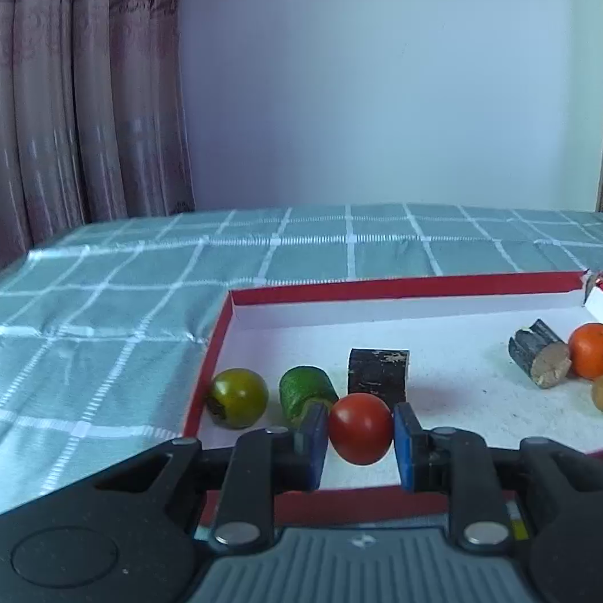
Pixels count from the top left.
Q: How far into the scene is the yellow-green fruit at pixel [236, 396], counting from the camera? No need to be exact. Tell me briefly.
A: Roughly 22 centimetres from the viewpoint.
Q: How wide is the yellow-green fruit at pixel [236, 396] from the gripper's point of view? No need to be exact. Tell me briefly.
A: About 3 centimetres.
Q: Does the red tomato at pixel [360, 424] or the red-rimmed white tray at pixel [455, 324] sit farther from the camera? Tell me briefly.
A: The red-rimmed white tray, it's more distant.
